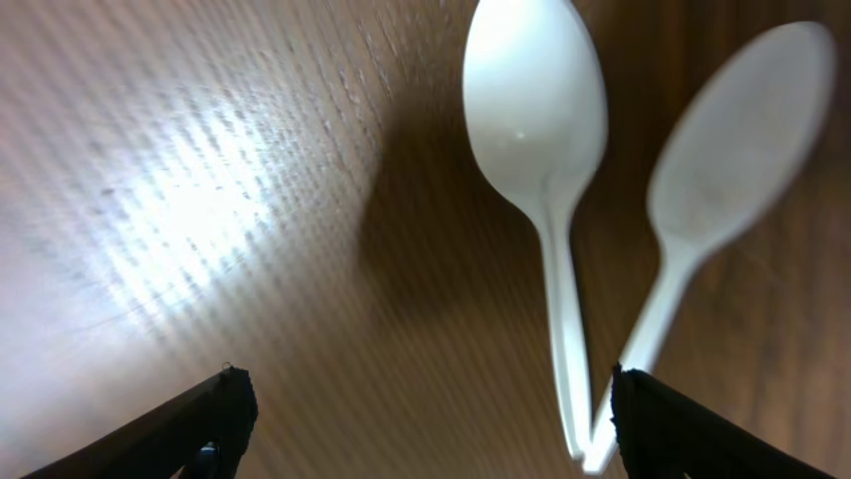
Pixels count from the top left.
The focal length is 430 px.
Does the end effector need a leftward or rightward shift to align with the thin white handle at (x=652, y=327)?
I'd say right.

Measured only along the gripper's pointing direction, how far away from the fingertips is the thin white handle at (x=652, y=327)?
Roughly 4.9 centimeters.

